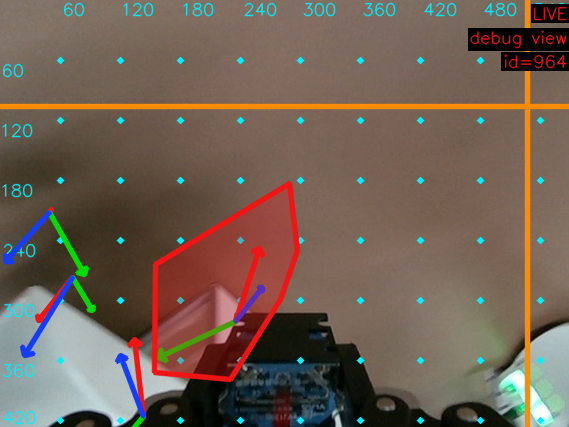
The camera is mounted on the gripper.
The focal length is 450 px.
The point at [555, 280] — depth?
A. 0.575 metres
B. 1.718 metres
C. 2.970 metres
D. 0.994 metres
A. 0.575 metres
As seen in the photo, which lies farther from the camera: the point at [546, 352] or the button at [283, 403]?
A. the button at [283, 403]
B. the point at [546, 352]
B. the point at [546, 352]
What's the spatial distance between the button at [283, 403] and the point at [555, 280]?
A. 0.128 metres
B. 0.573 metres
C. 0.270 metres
B. 0.573 metres
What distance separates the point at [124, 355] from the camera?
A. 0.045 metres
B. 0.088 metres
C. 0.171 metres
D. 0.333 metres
D. 0.333 metres
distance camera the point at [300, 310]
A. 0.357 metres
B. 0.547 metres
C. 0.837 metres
B. 0.547 metres
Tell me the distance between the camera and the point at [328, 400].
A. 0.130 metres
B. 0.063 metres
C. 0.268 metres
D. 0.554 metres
A. 0.130 metres
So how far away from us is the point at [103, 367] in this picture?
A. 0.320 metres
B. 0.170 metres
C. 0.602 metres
A. 0.320 metres
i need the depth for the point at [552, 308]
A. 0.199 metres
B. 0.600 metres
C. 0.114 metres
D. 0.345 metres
B. 0.600 metres
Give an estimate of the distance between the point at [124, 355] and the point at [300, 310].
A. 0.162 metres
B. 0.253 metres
B. 0.253 metres
